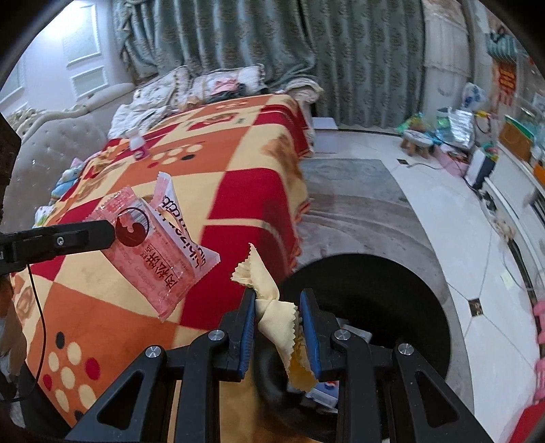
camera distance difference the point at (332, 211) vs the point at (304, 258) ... 15 cm
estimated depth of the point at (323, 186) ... 109 cm
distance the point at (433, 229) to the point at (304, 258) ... 68 cm
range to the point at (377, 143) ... 147 cm
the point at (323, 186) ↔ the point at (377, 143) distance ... 89 cm
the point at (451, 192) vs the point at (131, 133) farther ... The point at (451, 192)
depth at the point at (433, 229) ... 82 cm
